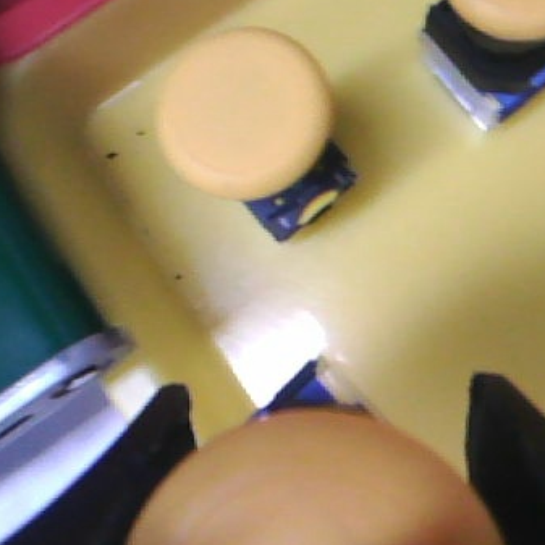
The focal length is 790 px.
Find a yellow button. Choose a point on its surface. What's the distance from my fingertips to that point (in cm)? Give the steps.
Where the fingertips would meet: at (345, 444), depth ~ 11.7 cm
Yellow button: at (245, 105), depth ~ 17.1 cm
Forward = object depth - fingertip depth = 17.1 - 11.7 = 5.4 cm
Right of the fingertips ~ -2.0 cm
Down from the fingertips ~ -5.8 cm
Straight-line distance = sqrt(forward**2 + right**2 + down**2) = sqrt(5.4**2 + (-2.0)**2 + (-5.8)**2) = 8.2 cm
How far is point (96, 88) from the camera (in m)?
0.248
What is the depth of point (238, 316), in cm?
24.1
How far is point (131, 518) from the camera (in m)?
0.084
